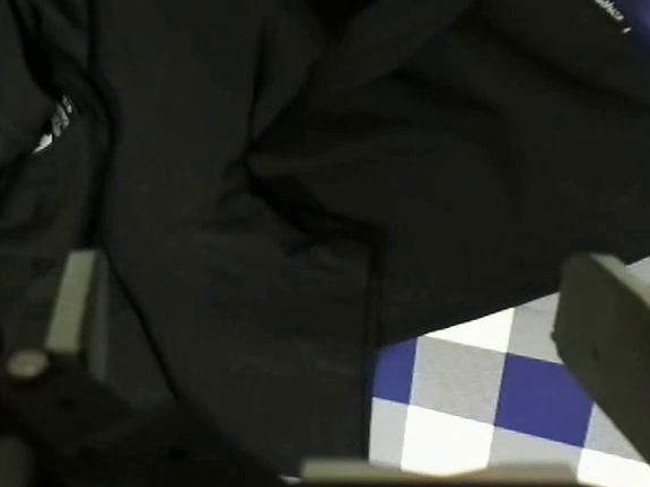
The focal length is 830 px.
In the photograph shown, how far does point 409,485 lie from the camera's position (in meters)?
0.101

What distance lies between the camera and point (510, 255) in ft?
1.312

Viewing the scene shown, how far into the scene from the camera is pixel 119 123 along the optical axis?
0.407m

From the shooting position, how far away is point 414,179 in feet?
1.292

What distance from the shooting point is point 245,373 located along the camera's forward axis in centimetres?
46.1

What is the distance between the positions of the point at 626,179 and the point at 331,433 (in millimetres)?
203

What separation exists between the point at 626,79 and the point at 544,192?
0.189 ft

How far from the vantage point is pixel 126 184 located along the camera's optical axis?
420 mm

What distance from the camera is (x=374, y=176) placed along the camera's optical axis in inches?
15.68

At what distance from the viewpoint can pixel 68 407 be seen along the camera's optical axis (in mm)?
104

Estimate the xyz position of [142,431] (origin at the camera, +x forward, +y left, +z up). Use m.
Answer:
(0.094, 0.021, -0.021)

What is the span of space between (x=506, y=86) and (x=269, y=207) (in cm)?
12.2

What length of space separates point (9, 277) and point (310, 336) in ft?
0.624

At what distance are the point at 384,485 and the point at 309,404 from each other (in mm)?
366

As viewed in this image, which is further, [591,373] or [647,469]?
[647,469]

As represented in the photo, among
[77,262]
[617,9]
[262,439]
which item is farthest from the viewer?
[262,439]

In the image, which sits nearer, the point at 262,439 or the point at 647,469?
the point at 647,469

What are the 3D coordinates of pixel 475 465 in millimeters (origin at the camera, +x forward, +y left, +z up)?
(462, -76, -115)

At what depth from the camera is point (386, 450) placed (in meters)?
0.473

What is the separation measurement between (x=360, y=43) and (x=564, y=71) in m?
0.083

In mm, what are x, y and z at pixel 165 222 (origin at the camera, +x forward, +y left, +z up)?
(426, 83, 11)

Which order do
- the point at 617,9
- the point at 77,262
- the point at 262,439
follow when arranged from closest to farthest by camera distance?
the point at 77,262 → the point at 617,9 → the point at 262,439

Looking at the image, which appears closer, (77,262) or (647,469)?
(77,262)
